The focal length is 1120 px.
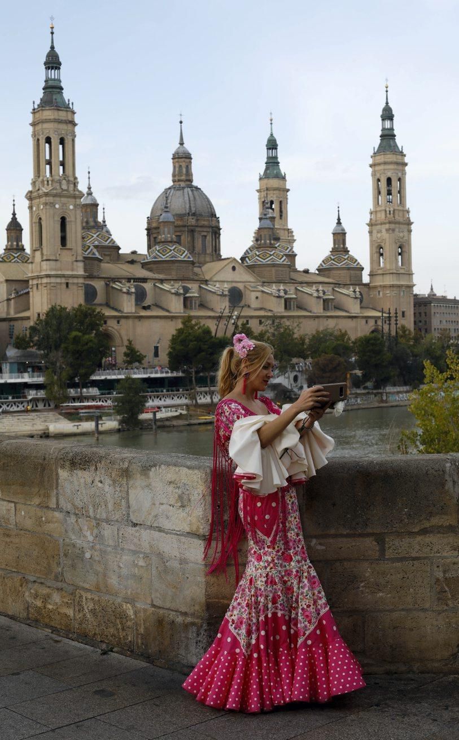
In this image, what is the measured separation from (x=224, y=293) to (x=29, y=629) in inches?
2344

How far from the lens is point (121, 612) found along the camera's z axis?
12.4 feet

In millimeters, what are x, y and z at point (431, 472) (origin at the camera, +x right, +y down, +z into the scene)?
(625, 319, 3459)

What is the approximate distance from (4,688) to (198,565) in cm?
69

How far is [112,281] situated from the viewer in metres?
60.2

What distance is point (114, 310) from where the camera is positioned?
192 feet

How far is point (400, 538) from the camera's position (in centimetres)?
349

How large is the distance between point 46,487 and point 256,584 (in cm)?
112

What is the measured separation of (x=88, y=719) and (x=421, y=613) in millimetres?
1094

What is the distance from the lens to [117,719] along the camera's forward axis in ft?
10.0

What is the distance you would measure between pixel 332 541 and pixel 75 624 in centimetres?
103

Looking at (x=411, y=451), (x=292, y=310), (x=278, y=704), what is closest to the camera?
(x=278, y=704)

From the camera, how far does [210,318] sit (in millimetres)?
62250

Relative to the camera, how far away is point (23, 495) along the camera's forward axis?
4.15 m

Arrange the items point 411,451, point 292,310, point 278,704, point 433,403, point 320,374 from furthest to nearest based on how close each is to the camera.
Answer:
point 292,310 > point 320,374 > point 411,451 > point 433,403 > point 278,704

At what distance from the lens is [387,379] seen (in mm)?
59094

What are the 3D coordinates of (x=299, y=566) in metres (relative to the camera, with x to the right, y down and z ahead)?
(0.20, 0.57, 3.25)

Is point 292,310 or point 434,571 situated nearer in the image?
point 434,571

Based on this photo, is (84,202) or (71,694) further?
(84,202)

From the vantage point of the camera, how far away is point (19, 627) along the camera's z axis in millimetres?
4066

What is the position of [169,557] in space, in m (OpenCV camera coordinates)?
(-0.19, 0.61, 3.61)

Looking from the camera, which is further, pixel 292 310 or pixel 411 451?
pixel 292 310

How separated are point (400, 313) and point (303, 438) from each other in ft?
241
